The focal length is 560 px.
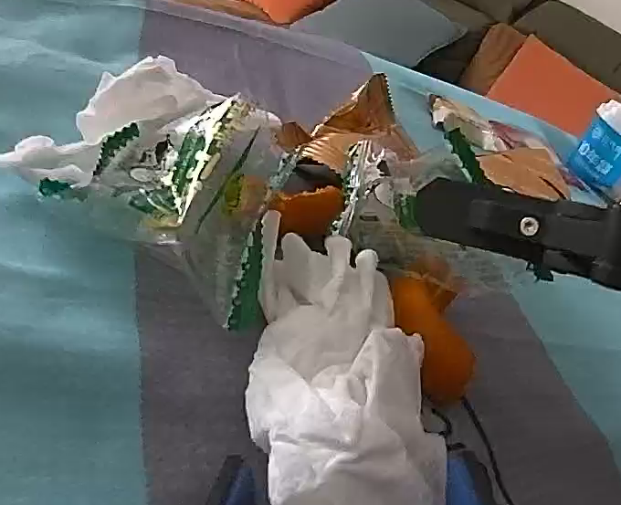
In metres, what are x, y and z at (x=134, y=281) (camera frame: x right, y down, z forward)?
(-0.047, 0.007, 0.144)

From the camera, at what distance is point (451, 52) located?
5.150ft

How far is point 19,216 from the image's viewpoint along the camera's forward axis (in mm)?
142

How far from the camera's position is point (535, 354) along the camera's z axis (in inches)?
8.13

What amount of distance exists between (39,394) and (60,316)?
2.3 cm

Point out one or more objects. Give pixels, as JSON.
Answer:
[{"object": "crumpled white tissue", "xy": [344, 432]}]

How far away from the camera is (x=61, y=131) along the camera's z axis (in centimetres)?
18.2

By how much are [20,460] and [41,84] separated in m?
0.157

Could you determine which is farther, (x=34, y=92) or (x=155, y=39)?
(x=155, y=39)

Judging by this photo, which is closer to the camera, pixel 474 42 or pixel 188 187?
pixel 188 187

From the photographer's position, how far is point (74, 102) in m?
0.199

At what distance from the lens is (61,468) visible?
3.79 inches

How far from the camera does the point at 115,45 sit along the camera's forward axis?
250 mm

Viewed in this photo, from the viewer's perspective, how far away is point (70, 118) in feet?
0.627

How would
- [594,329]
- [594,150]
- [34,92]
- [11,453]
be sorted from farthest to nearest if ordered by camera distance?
[594,150] > [594,329] > [34,92] > [11,453]

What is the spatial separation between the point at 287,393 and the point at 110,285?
55 millimetres

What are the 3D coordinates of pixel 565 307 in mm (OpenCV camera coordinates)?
(122, 24, 249)

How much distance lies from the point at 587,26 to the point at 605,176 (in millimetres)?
1309
